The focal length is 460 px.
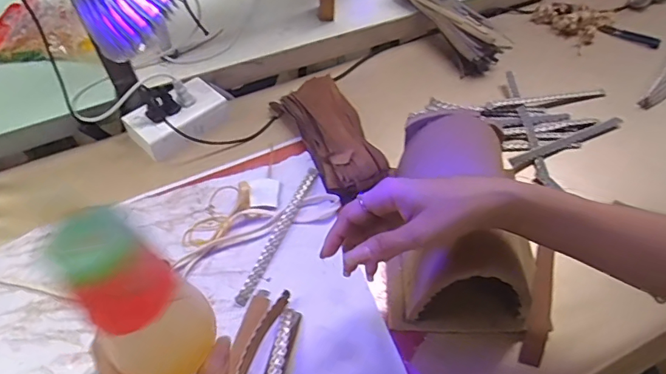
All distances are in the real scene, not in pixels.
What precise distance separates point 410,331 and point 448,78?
1.322ft

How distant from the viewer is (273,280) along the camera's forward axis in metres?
0.503

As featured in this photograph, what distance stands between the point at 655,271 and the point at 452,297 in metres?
0.172

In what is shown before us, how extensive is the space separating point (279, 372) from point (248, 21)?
0.555 m

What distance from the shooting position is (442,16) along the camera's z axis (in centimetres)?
70.6

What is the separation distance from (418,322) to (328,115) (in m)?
0.270

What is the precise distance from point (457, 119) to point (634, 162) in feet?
0.946

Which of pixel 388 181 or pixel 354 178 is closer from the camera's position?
pixel 388 181

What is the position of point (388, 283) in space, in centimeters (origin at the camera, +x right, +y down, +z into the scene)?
(6.0, 10.4, 49.6)

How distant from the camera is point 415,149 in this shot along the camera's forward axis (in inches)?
20.87

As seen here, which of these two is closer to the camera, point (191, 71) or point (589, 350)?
point (589, 350)

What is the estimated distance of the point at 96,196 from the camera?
580mm

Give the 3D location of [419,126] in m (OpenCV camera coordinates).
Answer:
(0.096, -0.067, 0.513)

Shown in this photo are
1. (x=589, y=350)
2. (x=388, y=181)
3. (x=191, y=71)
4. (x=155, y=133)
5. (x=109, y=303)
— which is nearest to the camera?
(x=109, y=303)

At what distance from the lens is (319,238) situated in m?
0.532

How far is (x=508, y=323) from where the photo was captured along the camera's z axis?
458mm

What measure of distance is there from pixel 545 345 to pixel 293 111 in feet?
1.332

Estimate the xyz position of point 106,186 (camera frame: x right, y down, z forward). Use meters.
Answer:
(-0.290, -0.001, 0.590)

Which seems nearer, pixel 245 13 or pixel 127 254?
pixel 127 254

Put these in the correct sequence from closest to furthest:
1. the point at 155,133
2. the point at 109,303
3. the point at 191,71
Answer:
the point at 109,303
the point at 155,133
the point at 191,71

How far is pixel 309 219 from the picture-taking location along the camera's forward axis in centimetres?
54.5

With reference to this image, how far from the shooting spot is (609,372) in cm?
44.7

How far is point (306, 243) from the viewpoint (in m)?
0.528
